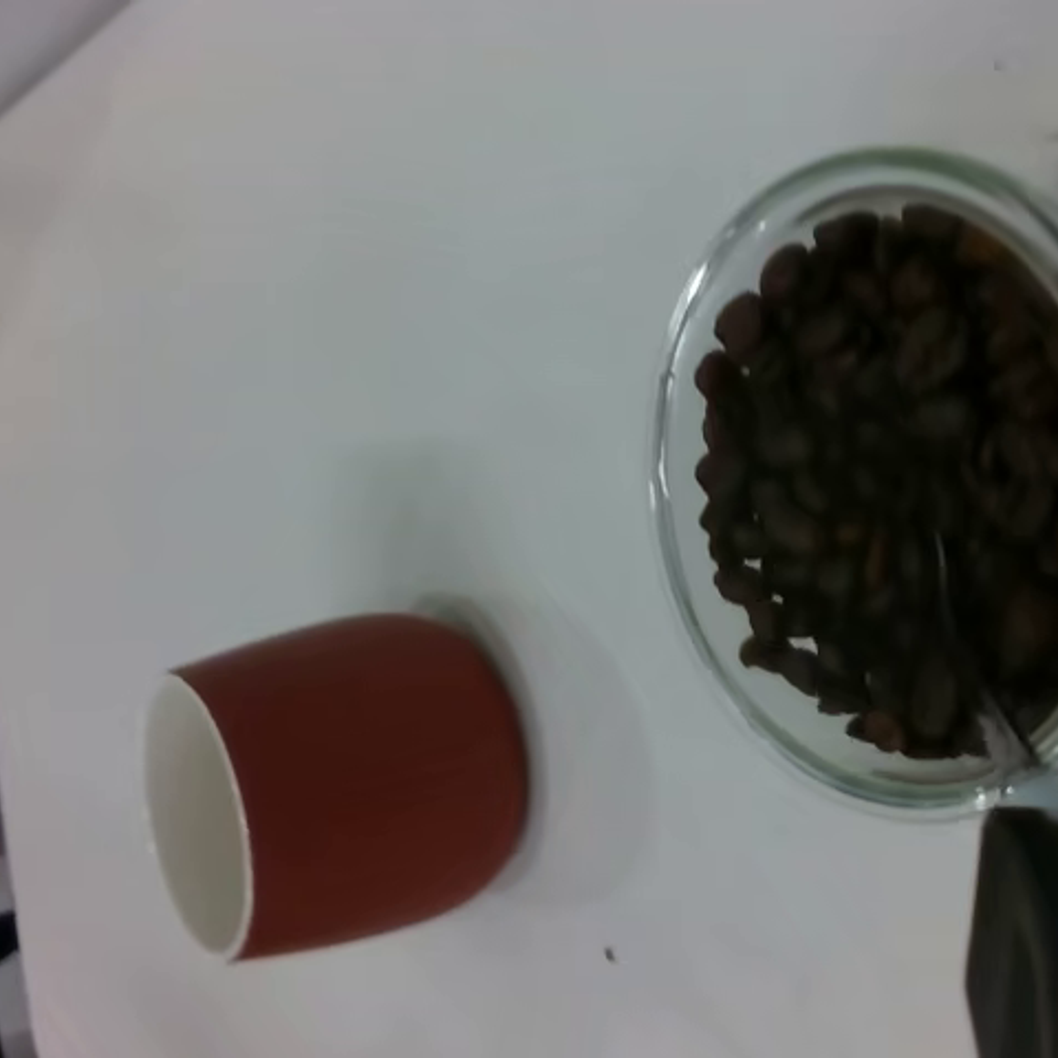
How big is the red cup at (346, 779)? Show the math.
Real span ≈ 11.1 cm
Opposite edges: (153, 828), (521, 736)
Span in the image = √((521 - 153)² + (828 - 736)²) = 379 px
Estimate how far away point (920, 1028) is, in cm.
28.7
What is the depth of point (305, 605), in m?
0.50
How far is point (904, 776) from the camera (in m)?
0.19
